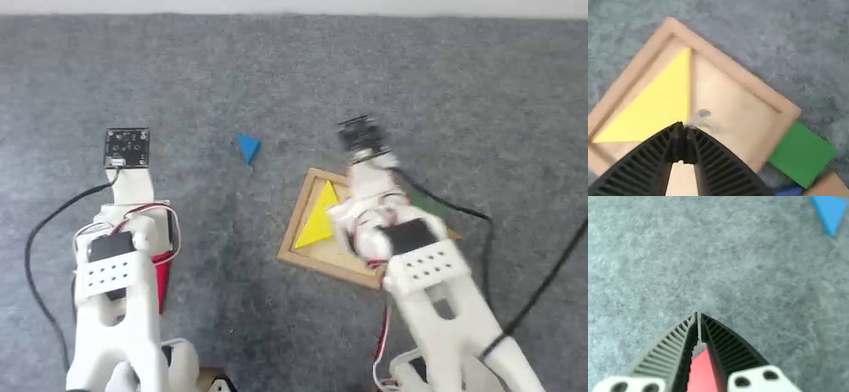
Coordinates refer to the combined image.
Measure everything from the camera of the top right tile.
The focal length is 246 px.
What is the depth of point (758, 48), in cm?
19.8
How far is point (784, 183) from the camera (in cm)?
18.4
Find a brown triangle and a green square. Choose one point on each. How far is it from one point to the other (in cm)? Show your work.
Brown triangle: at (830, 195), depth ≈ 17.1 cm
Green square: at (800, 152), depth ≈ 17.8 cm
Difference across the image ≈ 3.3 cm
Depth difference = 17.8 - 17.1 = 0.7 cm
Straight-line distance = √(difference across the image² + depth difference²) = √(3.3² + 0.7²) = 3.4 cm
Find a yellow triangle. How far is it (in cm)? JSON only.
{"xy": [654, 104], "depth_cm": 19.4}
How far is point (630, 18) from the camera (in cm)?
20.9
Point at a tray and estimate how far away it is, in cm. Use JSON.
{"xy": [617, 87], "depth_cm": 19.6}
